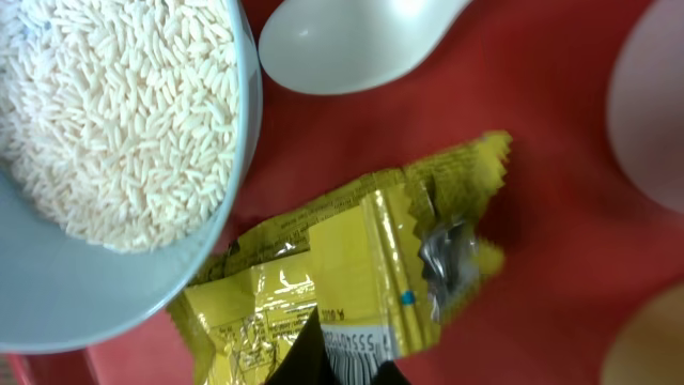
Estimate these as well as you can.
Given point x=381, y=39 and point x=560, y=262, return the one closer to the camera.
Point x=381, y=39.
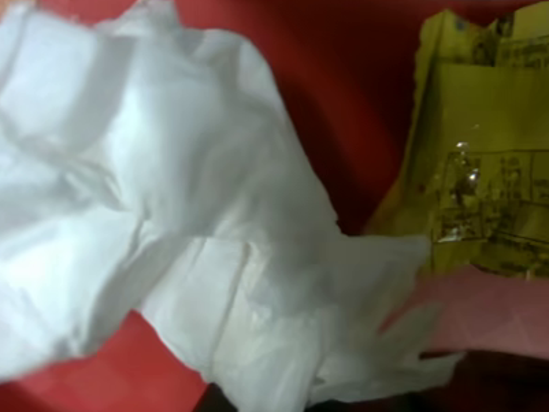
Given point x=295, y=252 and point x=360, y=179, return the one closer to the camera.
Point x=295, y=252.
